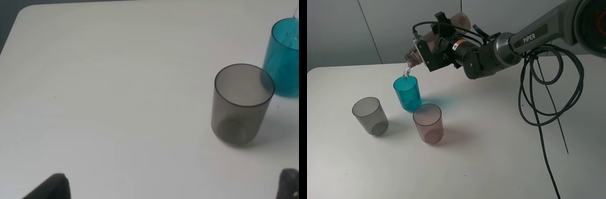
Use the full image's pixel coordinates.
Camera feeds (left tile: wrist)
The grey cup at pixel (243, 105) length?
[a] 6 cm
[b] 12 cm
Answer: [b] 12 cm
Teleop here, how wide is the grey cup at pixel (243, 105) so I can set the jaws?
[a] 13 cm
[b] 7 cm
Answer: [b] 7 cm
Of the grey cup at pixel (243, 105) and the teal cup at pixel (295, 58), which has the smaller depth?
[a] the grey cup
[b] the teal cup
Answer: [a] the grey cup
